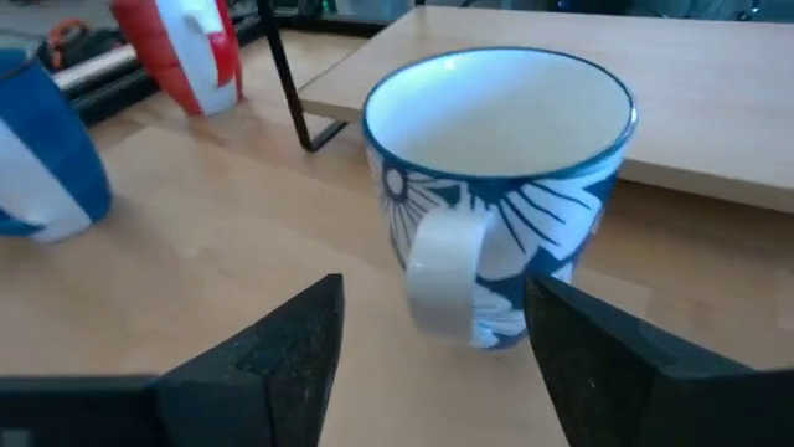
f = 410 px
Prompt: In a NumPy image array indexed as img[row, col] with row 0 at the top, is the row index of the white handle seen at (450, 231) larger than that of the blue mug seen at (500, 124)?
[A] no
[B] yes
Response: [B]

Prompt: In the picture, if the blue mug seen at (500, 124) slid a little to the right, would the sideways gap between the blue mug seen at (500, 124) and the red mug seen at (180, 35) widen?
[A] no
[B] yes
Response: [B]

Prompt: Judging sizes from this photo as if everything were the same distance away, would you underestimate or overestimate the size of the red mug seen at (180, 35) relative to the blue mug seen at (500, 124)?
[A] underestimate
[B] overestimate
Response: [A]

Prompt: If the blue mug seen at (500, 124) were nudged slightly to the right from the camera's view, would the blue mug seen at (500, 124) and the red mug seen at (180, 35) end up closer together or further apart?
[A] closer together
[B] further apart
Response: [B]

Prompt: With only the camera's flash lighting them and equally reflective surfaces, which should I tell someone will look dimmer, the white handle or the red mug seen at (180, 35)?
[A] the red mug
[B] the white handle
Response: [A]

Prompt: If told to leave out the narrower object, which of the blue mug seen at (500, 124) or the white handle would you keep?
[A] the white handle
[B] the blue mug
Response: [B]

